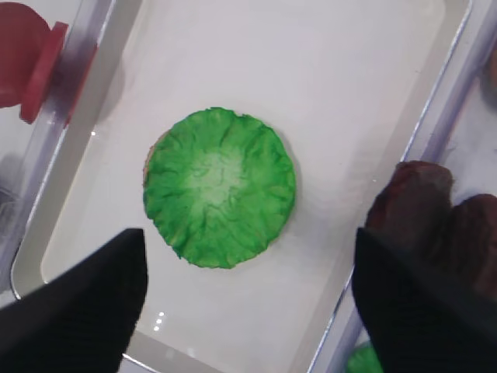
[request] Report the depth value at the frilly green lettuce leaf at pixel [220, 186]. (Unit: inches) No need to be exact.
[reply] It's roughly 12in from the lens.
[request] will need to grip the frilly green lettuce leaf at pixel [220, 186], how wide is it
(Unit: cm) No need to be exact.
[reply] Maybe 12cm.
